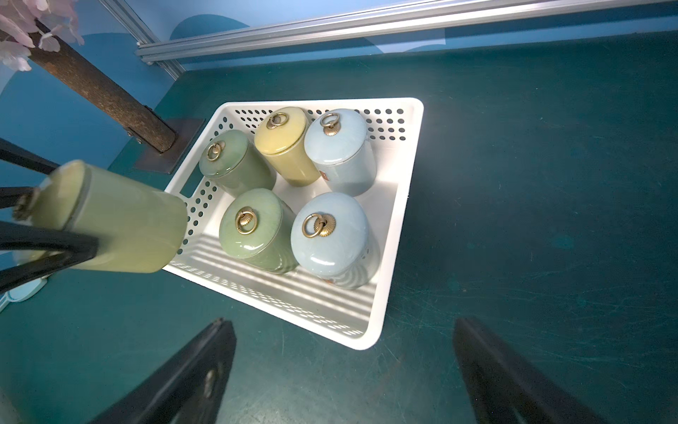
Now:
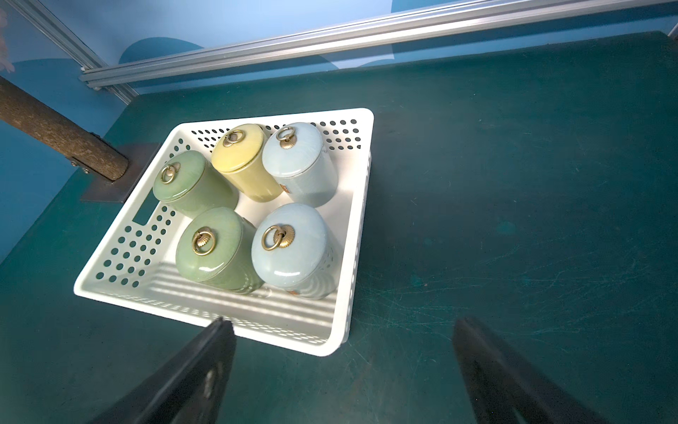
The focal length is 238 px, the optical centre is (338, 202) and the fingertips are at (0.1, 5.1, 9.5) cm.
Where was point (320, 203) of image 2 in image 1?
[357, 193]
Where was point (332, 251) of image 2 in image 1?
[368, 244]
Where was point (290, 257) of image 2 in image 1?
[330, 246]
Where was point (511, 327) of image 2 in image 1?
[559, 349]
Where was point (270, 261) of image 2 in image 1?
[310, 248]
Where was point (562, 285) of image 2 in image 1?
[626, 313]
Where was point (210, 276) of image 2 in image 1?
[251, 254]
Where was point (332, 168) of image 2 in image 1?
[372, 157]
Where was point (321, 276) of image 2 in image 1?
[355, 267]
